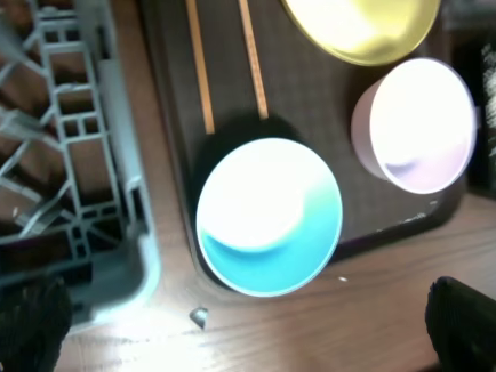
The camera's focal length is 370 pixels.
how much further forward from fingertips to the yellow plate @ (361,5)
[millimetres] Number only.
320
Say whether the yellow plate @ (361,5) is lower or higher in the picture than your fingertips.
higher
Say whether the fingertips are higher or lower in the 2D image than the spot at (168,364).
higher
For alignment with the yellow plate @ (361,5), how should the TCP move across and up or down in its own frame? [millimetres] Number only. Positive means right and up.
[114, 56]
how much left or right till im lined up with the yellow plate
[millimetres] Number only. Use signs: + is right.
114
